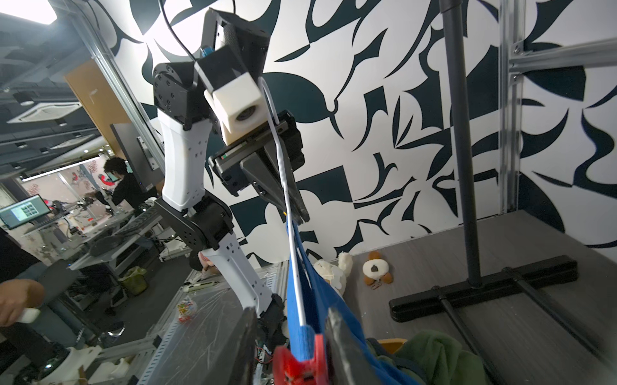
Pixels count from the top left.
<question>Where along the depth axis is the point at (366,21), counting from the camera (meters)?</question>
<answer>0.549 meters</answer>
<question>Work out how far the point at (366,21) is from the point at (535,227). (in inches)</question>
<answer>26.8 inches</answer>
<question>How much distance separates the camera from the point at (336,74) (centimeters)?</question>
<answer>60.0 centimeters</answer>
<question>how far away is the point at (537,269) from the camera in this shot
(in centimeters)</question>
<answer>45.6 centimeters</answer>
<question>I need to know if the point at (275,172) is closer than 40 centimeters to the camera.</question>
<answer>Yes</answer>
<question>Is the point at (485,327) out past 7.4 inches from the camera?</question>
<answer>Yes</answer>
